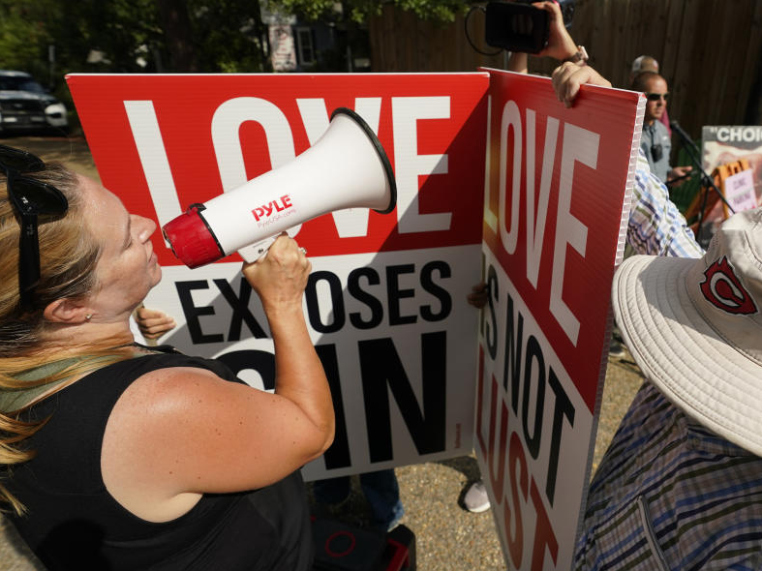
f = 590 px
(1) The white megaphone @ (289, 195) is less than 200 centimetres from camera, true?
Solution: yep
(2) How far away from the viewer does the red logo on hat sit? Say it as you would aloud.
Solution: fifty-three centimetres
(3) Along the viewing direction, how far away is the sunglasses on head @ (24, 205)? Say it as you would aloud.
Solution: fifty-five centimetres
(4) Figure out whether the red and white protest sign @ (350, 251) or point (288, 326) is nearer the camera.
Solution: point (288, 326)
